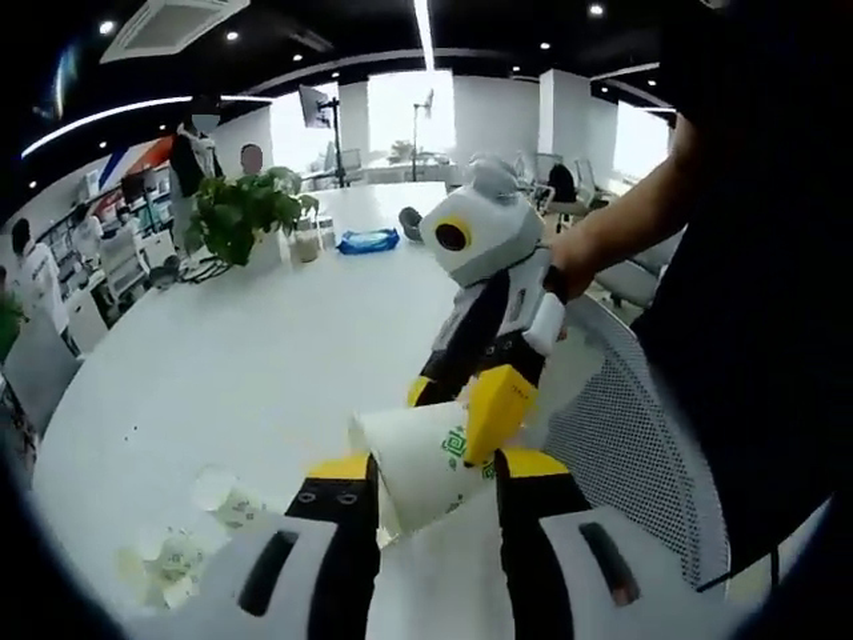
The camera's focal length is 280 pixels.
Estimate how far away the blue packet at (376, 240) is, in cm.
79.8
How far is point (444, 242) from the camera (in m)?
0.195
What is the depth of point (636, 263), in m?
1.508
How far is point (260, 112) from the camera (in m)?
3.845
